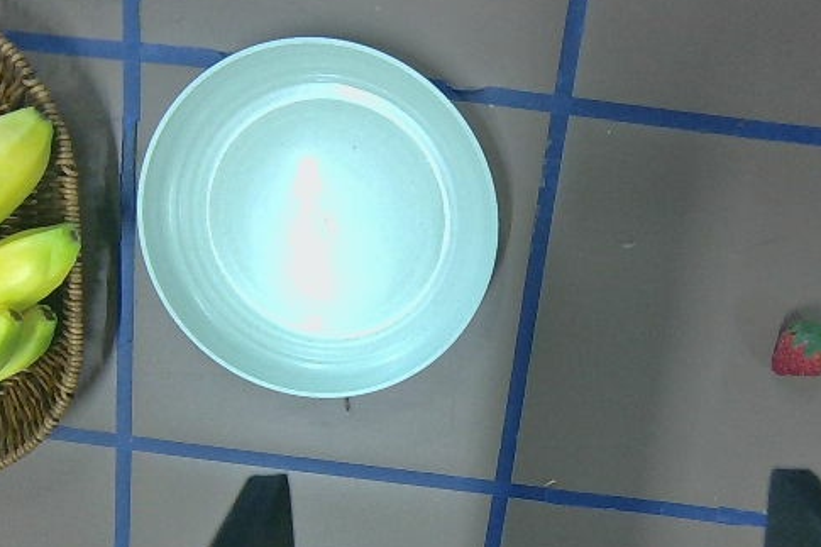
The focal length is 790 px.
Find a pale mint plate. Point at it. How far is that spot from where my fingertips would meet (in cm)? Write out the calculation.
Where the fingertips would meet: pixel (527, 489), depth ≈ 15.9 cm
Pale mint plate: pixel (319, 210), depth ≈ 44.6 cm
Ahead = object depth - fingertip depth = 44.6 - 15.9 = 28.7 cm
Right of the fingertips ≈ -9.7 cm
Down from the fingertips ≈ -8.7 cm
Total distance = sqrt(ahead^2 + right^2 + down^2) = sqrt(28.7^2 + (-9.7)^2 + (-8.7)^2) = 31.5 cm
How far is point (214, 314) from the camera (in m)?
0.451
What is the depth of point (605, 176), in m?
0.444
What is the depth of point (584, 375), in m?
0.475
